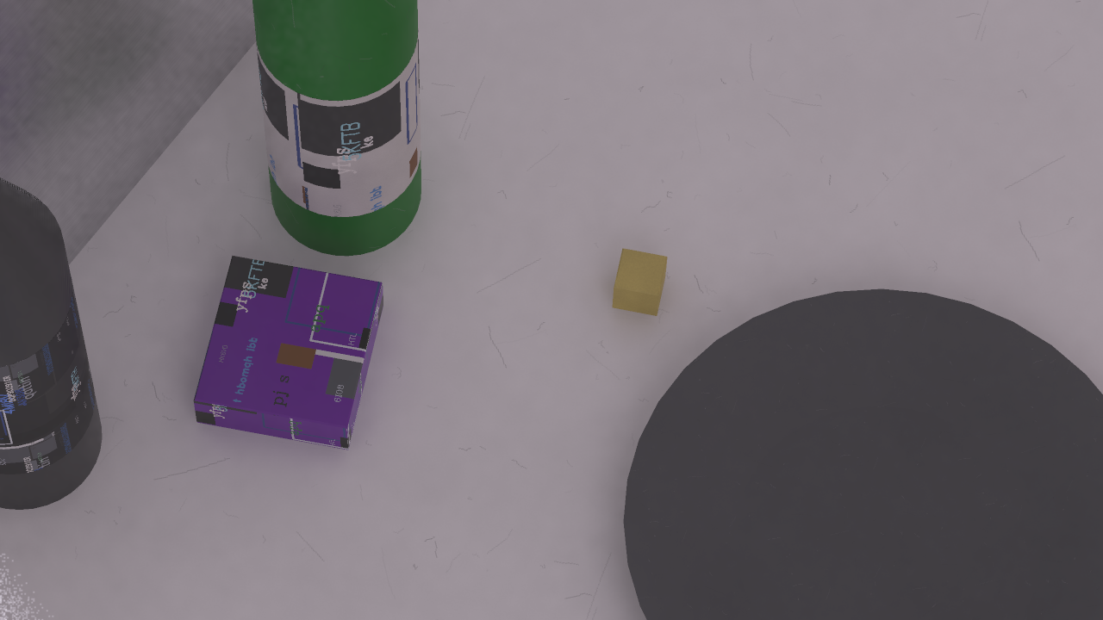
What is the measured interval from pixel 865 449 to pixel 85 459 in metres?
0.38

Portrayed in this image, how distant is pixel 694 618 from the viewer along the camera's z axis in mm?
1698

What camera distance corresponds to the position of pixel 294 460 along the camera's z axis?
1.75 m

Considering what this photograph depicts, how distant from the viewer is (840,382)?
1766 mm

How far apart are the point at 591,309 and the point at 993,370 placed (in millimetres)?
201

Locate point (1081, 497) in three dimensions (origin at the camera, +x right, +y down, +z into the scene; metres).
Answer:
(0.255, 0.090, 1.735)

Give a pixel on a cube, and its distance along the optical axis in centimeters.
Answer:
(639, 282), 177.3 centimeters

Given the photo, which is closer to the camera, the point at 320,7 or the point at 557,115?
the point at 320,7

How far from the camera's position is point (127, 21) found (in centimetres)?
170.2

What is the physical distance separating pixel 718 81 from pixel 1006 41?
15.2 centimetres

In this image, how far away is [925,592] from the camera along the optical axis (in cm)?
171.9

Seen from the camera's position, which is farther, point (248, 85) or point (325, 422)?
point (248, 85)

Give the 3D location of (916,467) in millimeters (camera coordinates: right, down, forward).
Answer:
(177, 76, 1750)

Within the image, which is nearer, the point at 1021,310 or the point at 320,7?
the point at 320,7

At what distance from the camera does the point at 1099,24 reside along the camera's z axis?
1.88 m

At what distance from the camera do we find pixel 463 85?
72.84 inches

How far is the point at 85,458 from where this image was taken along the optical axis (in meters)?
1.73

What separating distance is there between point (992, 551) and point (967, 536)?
0.55 inches
